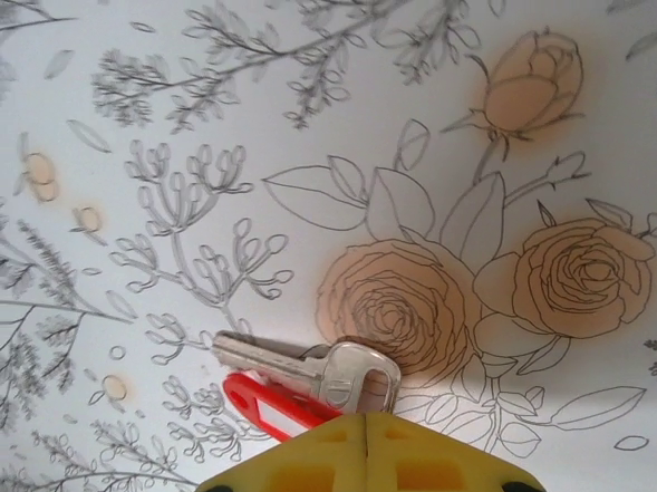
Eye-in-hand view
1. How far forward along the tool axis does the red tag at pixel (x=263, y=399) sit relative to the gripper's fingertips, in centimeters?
1.9 cm.
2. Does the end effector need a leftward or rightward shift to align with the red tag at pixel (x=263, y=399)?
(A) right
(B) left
B
